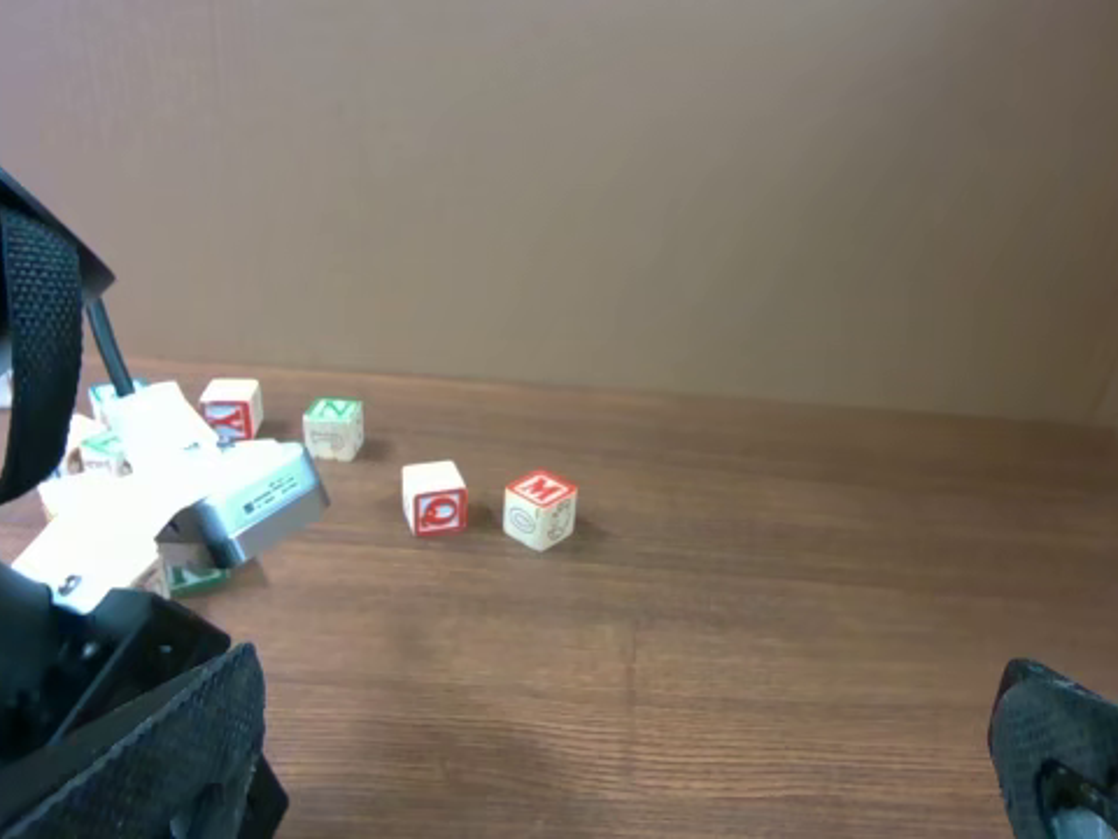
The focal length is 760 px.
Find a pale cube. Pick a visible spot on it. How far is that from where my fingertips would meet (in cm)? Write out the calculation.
Where the fingertips would meet: at (627, 694), depth ≈ 9.5 cm
Pale cube: at (539, 492), depth ≈ 42.5 cm
Ahead = object depth - fingertip depth = 42.5 - 9.5 = 33.0 cm
Right of the fingertips ≈ -5.0 cm
Down from the fingertips ≈ 0.8 cm
Total distance = sqrt(ahead^2 + right^2 + down^2) = sqrt(33.0^2 + (-5.0)^2 + 0.8^2) = 33.4 cm
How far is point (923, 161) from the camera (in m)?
0.58
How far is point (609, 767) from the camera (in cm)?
30.1
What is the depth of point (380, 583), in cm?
38.6
